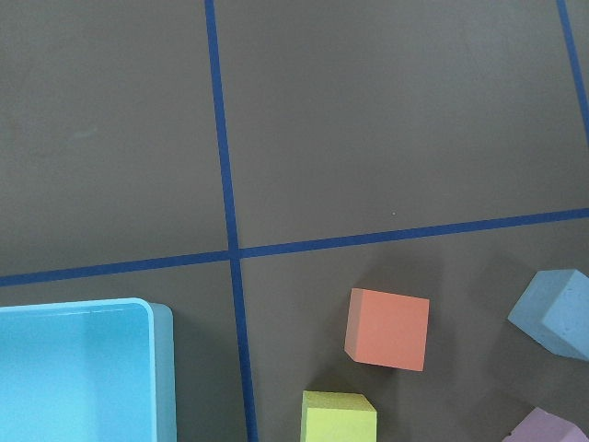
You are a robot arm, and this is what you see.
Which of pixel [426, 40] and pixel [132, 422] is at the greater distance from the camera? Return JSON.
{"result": "pixel [426, 40]"}
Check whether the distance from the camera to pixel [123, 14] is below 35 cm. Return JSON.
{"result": false}
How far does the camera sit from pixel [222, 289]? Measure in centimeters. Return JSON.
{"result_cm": 43.1}
